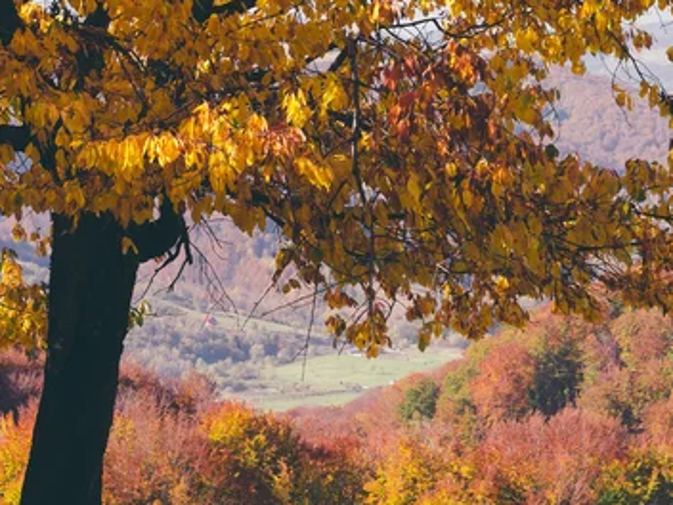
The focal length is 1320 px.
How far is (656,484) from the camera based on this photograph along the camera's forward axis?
98.8 feet

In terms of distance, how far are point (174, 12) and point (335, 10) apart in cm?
148

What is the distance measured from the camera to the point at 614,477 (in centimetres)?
3020

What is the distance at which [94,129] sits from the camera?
1026cm

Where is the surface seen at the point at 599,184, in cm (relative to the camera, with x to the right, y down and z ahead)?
(216, -56, 1086)

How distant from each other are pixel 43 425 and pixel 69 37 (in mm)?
4149

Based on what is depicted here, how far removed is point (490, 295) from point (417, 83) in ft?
19.2

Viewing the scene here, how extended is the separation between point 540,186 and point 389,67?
188 cm

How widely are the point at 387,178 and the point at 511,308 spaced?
4.69 meters

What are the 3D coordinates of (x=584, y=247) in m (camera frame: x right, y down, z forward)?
(2.23, -0.04, 11.85)

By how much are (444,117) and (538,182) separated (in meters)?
1.06

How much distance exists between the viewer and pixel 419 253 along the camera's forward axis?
38.3ft

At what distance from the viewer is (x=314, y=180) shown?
8.91 m

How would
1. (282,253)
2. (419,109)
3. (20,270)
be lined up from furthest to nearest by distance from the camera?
(20,270) > (282,253) > (419,109)

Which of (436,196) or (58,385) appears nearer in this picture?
(436,196)

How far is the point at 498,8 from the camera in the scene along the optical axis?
13.0 m

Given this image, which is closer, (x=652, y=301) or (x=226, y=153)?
(x=226, y=153)

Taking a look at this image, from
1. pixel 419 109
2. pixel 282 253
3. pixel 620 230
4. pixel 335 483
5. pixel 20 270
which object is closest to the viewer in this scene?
pixel 419 109

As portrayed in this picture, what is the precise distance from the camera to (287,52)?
1121 centimetres

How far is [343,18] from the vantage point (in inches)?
430

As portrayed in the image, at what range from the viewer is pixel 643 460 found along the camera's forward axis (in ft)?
100

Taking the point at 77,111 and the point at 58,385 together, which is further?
the point at 58,385

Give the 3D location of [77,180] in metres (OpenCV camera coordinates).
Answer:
(-2.05, -0.57, 10.57)
